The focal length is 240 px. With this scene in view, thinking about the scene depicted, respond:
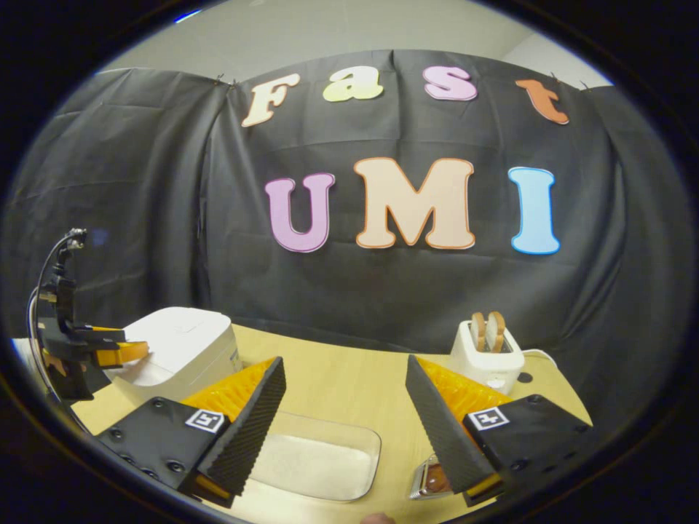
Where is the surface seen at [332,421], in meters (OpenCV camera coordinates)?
(-0.033, 0.356, 0.357)

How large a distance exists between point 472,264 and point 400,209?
28.7 centimetres

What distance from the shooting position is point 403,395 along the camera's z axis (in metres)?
0.435

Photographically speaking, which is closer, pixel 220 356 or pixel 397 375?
pixel 220 356

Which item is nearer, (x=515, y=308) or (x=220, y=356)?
(x=220, y=356)

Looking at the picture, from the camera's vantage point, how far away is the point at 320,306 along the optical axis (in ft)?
2.623

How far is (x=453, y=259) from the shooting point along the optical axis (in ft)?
2.108

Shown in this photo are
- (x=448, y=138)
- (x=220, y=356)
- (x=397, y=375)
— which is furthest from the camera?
(x=448, y=138)

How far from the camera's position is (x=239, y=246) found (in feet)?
2.497

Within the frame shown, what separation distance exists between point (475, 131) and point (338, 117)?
469 mm

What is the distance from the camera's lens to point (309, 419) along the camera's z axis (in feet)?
1.176

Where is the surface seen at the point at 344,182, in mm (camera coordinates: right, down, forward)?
(-15, -289, 708)

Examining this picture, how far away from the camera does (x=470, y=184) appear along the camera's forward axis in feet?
1.988

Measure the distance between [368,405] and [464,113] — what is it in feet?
3.351

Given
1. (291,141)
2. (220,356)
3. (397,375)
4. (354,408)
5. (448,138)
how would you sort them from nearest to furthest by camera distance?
(220,356) → (354,408) → (397,375) → (448,138) → (291,141)

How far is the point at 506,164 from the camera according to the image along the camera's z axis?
559mm

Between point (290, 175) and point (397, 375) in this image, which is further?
point (290, 175)

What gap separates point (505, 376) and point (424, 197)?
572 mm

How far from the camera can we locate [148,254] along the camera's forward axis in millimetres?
712

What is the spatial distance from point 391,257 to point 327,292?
0.842ft

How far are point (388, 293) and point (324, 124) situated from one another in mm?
691

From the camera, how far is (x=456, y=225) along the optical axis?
630 millimetres

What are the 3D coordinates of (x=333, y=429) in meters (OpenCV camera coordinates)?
(-0.029, 0.360, 0.335)
